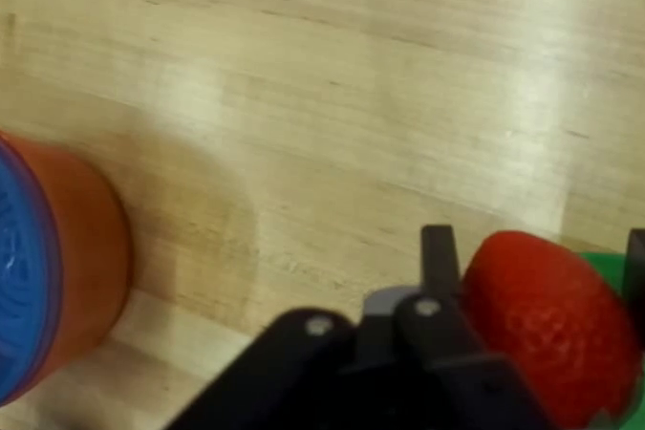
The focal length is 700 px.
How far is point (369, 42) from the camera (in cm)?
26.5
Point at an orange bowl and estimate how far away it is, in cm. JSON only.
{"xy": [95, 247], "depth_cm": 28.1}
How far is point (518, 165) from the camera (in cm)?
24.7
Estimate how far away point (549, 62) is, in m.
0.24
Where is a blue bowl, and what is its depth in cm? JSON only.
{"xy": [0, 257], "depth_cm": 31.6}
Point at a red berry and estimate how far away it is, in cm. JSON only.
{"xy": [553, 330], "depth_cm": 14.5}
